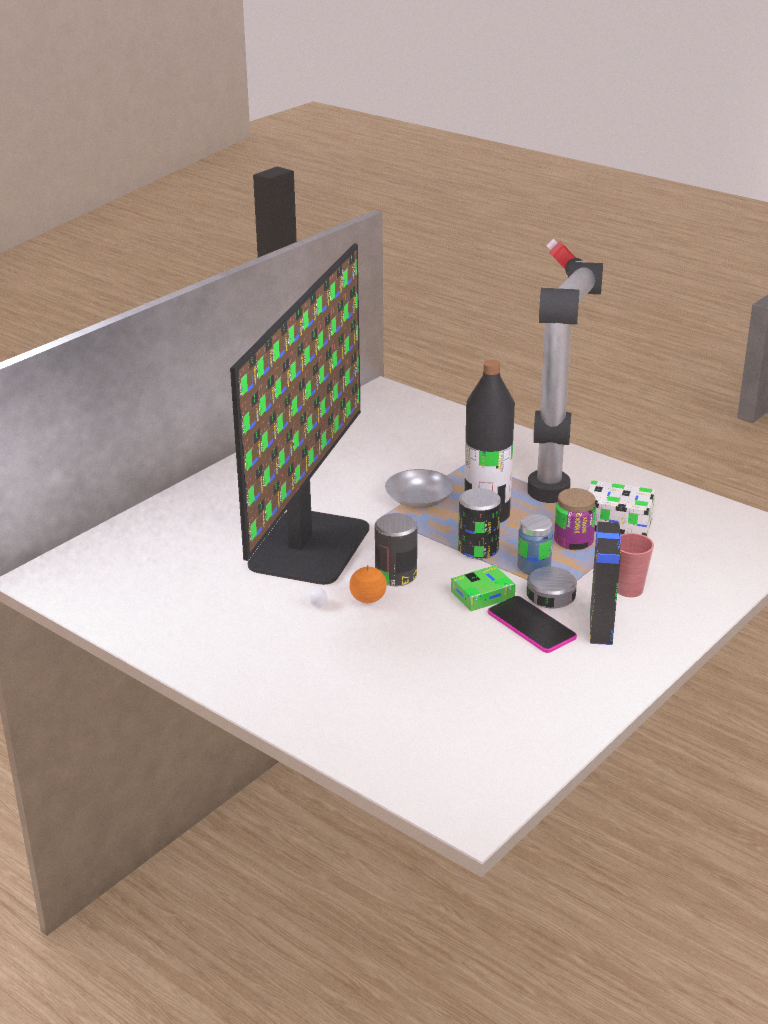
Checking: how far is the spot at (465, 495) from my camera right now?
2.55 m
Give the 3D distance separating the can located at (396, 548) and the spot at (624, 865).
1.09 m
how far is the phone located at (532, 624) from the jar located at (534, 543) in real life
0.17 m
Camera distance of the jar located at (534, 543)?
2.49 m
How much is the distance from the spot at (514, 597) to the cup located at (634, 563)?
0.21 m
